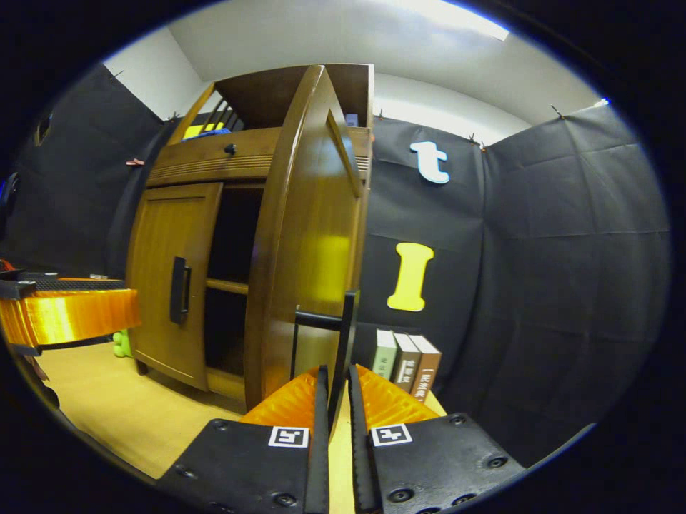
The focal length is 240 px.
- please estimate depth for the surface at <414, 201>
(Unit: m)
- 0.926 metres.
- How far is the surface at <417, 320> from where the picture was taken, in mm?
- 908 millimetres.
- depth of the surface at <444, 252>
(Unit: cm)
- 91.3 centimetres.
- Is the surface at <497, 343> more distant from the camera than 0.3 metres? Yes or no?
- Yes.
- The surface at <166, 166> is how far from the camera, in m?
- 0.407 metres.
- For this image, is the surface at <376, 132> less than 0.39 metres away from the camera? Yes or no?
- No.
